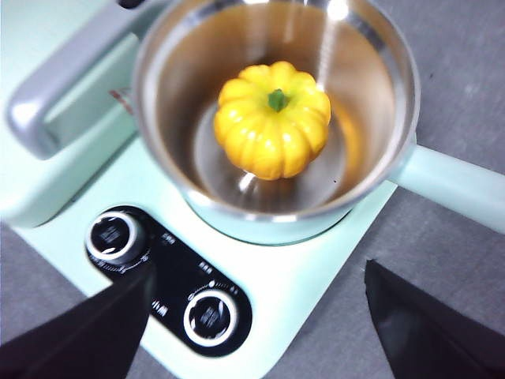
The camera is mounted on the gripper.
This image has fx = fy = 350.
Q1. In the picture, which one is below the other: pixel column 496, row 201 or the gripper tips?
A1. The gripper tips

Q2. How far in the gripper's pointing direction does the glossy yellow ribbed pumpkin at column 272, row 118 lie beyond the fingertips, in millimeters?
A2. Roughly 122 mm

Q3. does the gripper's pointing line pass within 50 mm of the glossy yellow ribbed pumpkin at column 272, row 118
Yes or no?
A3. Yes

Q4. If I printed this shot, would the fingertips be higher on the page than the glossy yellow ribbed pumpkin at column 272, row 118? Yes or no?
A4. No

